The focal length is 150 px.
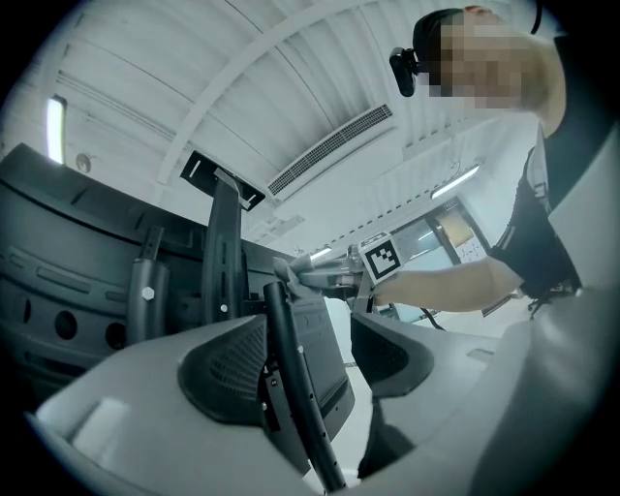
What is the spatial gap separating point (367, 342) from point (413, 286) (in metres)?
0.233

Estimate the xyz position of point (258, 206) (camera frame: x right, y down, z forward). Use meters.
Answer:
(-0.683, -0.506, 1.862)

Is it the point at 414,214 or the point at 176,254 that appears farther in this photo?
the point at 414,214

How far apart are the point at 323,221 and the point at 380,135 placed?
179.0 cm

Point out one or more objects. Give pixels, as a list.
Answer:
- thin black stand tube (290,383)

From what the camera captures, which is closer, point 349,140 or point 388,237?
point 388,237

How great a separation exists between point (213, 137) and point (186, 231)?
1302 mm

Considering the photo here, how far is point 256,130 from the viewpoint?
109.5 centimetres

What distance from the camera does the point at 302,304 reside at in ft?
1.280

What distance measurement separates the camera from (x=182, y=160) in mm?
1052

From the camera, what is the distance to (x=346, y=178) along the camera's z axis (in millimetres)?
1526

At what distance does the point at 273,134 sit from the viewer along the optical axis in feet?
3.864

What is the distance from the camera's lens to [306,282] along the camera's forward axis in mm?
273

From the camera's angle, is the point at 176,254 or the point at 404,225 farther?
the point at 404,225

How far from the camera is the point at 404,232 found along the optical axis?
131.67 inches

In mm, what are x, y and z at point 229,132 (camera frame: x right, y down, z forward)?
(-720, -1012, 1026)

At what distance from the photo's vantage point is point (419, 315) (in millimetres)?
2549

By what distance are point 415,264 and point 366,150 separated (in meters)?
2.996
